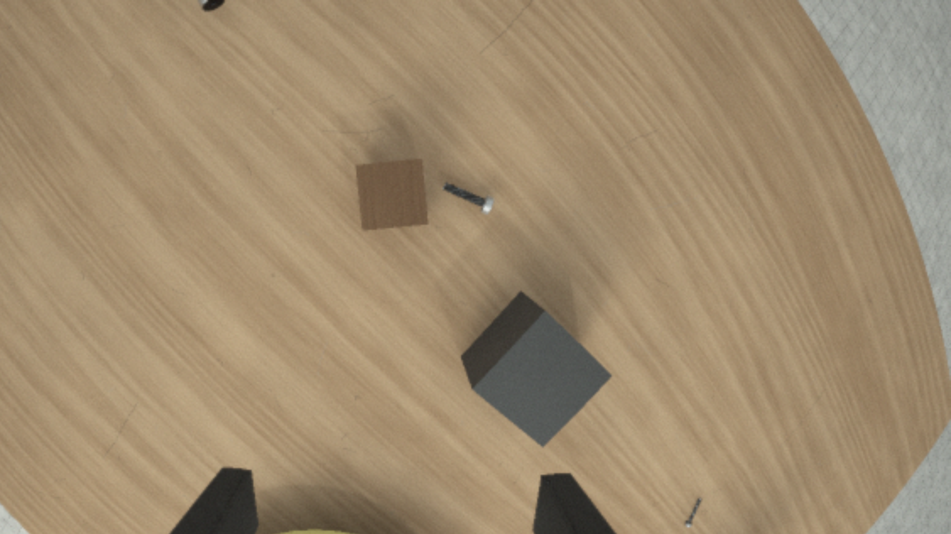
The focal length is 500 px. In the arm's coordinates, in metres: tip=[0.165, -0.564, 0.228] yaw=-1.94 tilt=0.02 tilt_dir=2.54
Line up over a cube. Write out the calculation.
Cube: at (532, 369)
Where the gripper would land: (400, 327)
Offset right in the picture ≈ 0.058 m
Offset up in the picture ≈ -0.006 m
Picture right, in the arm's axes = (cos(yaw), sin(yaw)) = (cos(-1.94), sin(-1.94)) = (-0.361, -0.933)
Picture up, in the arm's axes = (-sin(yaw), cos(yaw)) = (0.933, -0.361)
Move = offset right × picture right + offset up × picture up = 0.058 × (-0.361, -0.933) + (-0.006) × (0.933, -0.361) = (-0.027, -0.052) m
Goal = tip + move = (0.165, -0.564) + (-0.027, -0.052) = (0.138, -0.616) m
Distance to move = √((-0.027)² + (-0.052)²) = 0.059 m
Lined up to begin with (within 0.02 m)? 0.059 ≥ 0.02, so no
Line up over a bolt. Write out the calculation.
Bolt: at (472, 198)
Where the gripper would land: (400, 327)
Offset right in the picture ≈ 0.033 m
Offset up in the picture ≈ 0.067 m
Picture right, in the arm's axes = (cos(yaw), sin(yaw)) = (cos(-1.94), sin(-1.94)) = (-0.361, -0.933)
Picture up, in the arm's axes = (-sin(yaw), cos(yaw)) = (0.933, -0.361)
Move = offset right × picture right + offset up × picture up = 0.033 × (-0.361, -0.933) + 0.067 × (0.933, -0.361) = (0.051, -0.055) m
Goal = tip + move = (0.165, -0.564) + (0.051, -0.055) = (0.216, -0.619) m
Distance to move = √(0.051² + (-0.055)²) = 0.075 m
Lined up to begin with (within 0.02 m)? 0.075 ≥ 0.02, so no
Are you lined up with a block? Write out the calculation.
Block: at (392, 195)
Where the gripper would land: (400, 327)
Offset right in the picture ≈ -0.005 m
Offset up in the picture ≈ 0.068 m
Picture right, in the arm's axes = (cos(yaw), sin(yaw)) = (cos(-1.94), sin(-1.94)) = (-0.361, -0.933)
Picture up, in the arm's axes = (-sin(yaw), cos(yaw)) = (0.933, -0.361)
Move = offset right × picture right + offset up × picture up = -0.005 × (-0.361, -0.933) + 0.068 × (0.933, -0.361) = (0.065, -0.020) m
Goal = tip + move = (0.165, -0.564) + (0.065, -0.020) = (0.230, -0.584) m
Distance to move = √(0.065² + (-0.020)²) = 0.068 m
Lined up (within 0.02 m)? 0.068 ≥ 0.02, so no
